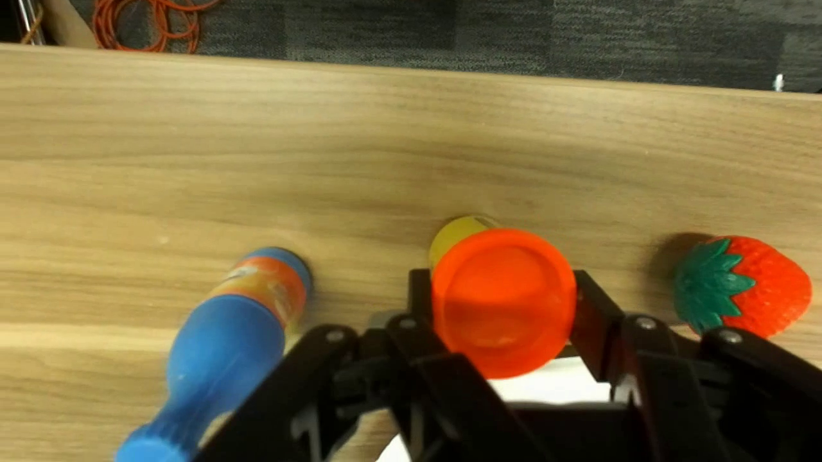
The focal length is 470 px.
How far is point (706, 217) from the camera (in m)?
0.21
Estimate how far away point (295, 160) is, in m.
0.20
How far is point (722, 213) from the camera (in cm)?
20.7
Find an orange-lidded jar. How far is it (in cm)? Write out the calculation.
Pixel: (502, 306)
Endpoints: (498, 228), (511, 377)
Apparent size = sqrt((511 - 498)^2 + (377 - 228)^2) = 150 px
Real size: about 5.0 cm
Depth = focal length * real size / apparent size = 470 * 5.0 / 150 = 15.7 cm
